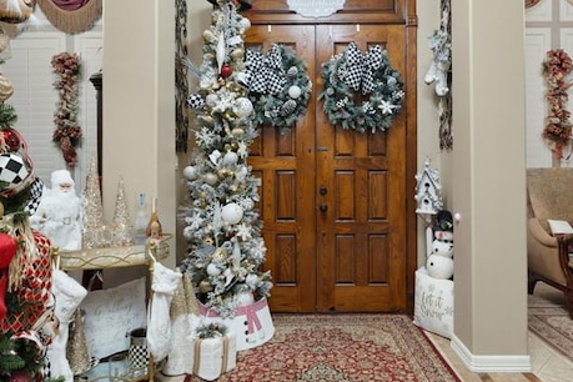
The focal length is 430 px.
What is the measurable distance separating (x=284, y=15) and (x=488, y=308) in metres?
2.84

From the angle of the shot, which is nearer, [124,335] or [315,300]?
[124,335]

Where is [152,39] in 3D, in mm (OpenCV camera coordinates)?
(-860, -985, 2784)

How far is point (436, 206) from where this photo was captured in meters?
3.31

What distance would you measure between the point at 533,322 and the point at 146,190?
3.19 meters

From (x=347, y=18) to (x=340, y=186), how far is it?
1485 mm

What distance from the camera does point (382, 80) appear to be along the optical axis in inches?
141

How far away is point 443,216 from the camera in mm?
3265

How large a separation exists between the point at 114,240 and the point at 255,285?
3.37 ft

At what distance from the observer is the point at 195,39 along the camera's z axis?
3657 millimetres

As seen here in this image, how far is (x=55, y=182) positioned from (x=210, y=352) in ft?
4.24

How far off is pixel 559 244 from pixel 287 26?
117 inches

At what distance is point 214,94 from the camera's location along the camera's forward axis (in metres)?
3.05

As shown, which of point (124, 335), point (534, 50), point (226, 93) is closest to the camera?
point (124, 335)

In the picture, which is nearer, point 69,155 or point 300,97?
point 300,97

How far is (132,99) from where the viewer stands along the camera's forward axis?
2.79 meters

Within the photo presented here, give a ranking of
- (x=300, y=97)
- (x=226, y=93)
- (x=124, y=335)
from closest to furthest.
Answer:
(x=124, y=335), (x=226, y=93), (x=300, y=97)

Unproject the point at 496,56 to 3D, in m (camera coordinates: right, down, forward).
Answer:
(1.31, -0.84, 2.56)

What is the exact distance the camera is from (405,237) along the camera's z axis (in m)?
3.72

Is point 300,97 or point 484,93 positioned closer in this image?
point 484,93

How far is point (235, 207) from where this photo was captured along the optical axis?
9.54 ft

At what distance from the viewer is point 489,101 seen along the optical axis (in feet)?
8.45

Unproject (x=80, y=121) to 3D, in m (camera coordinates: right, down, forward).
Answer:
(-2.16, -0.74, 4.61)
